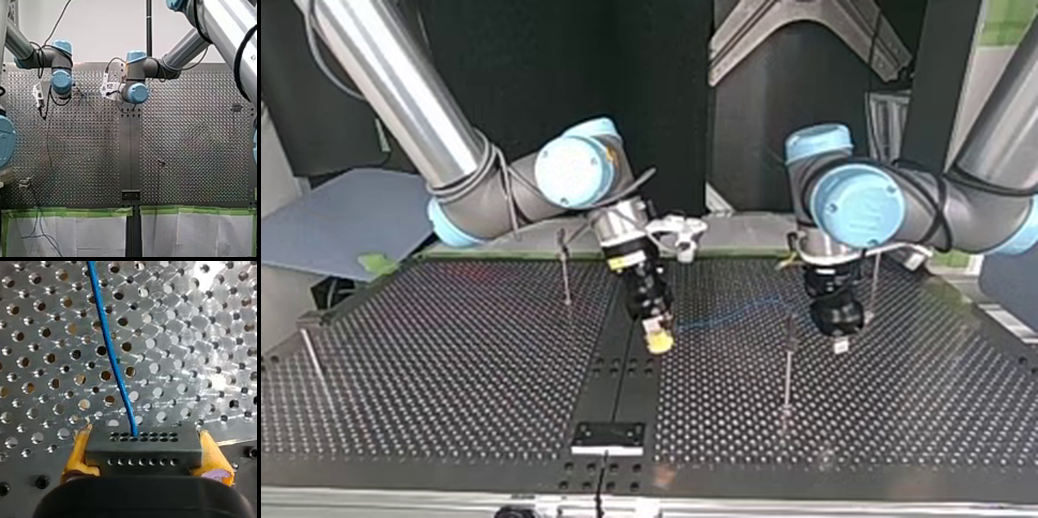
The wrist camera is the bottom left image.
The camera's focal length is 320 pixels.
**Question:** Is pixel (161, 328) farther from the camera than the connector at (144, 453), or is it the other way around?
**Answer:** pixel (161, 328)

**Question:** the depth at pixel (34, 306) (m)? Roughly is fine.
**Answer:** 0.25

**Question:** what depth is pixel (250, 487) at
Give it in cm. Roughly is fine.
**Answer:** 26

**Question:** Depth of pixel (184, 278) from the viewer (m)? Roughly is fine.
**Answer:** 0.25

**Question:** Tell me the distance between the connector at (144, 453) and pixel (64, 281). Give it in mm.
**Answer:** 182

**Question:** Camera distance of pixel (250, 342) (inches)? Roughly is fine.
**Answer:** 10

